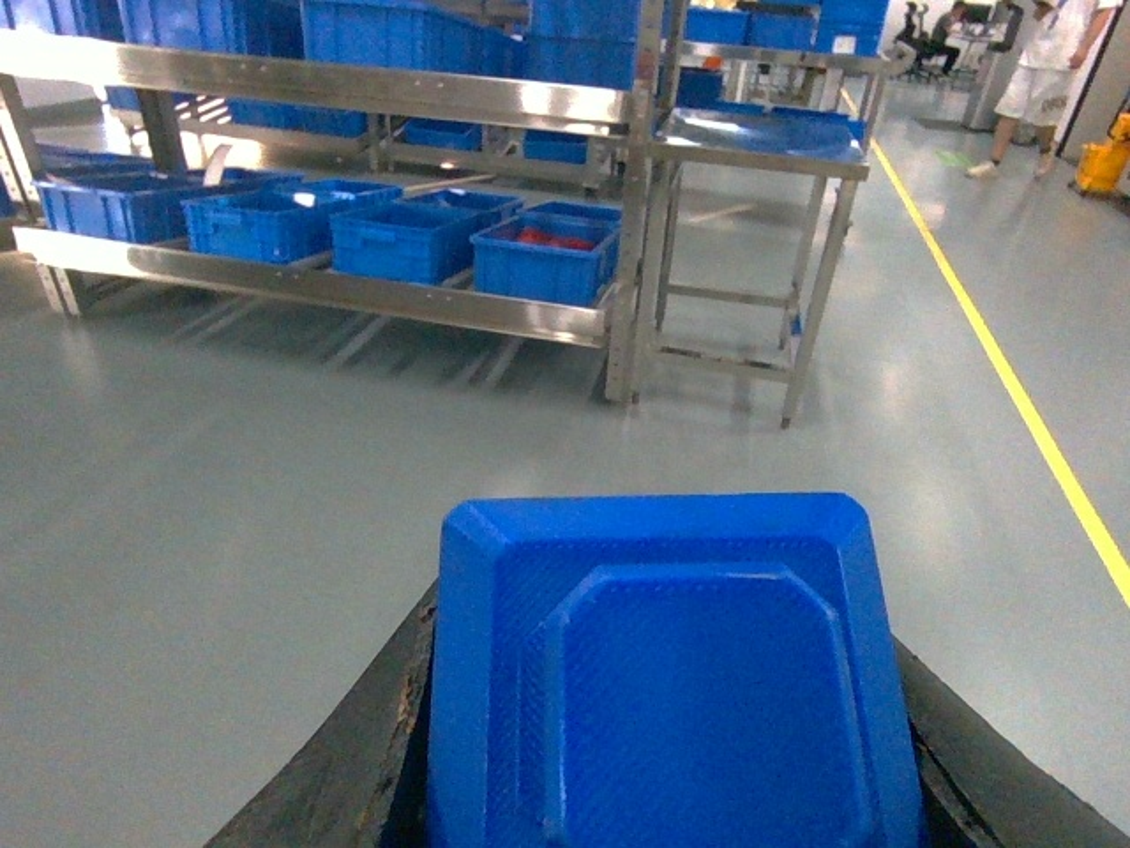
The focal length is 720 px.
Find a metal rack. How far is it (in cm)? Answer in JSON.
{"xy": [622, 325], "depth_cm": 208.0}
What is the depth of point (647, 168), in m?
1.89
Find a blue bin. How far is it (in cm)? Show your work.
Position in the image: (668, 670)
Endpoints: (435, 671), (897, 671)
Span in pixels = 897 - 435 = 462 px
Actual span ≈ 4.5 cm
Distance = focal length × actual span / span in pixels = 720 × 4.5 / 462 = 7.0 cm
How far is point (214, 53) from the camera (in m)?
1.77
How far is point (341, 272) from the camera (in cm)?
203.8
